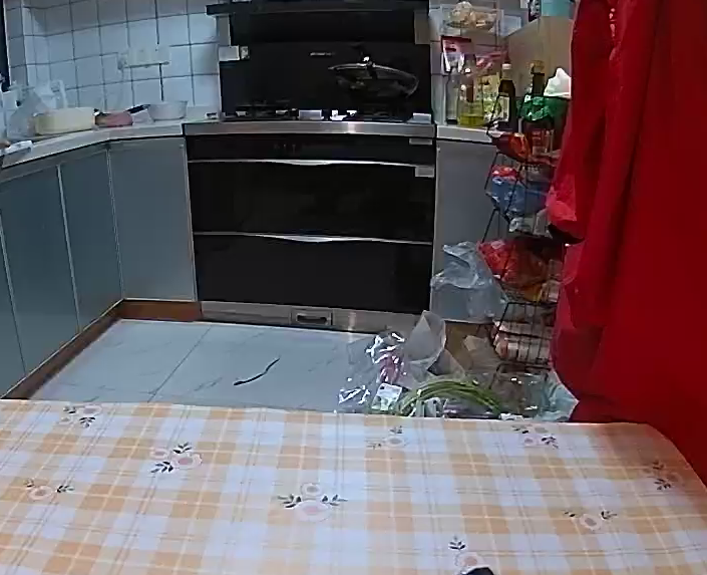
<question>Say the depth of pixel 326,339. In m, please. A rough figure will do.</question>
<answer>2.3 m.</answer>
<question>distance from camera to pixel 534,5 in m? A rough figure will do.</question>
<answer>1.9 m.</answer>
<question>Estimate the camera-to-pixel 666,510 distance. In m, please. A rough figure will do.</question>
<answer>0.6 m.</answer>
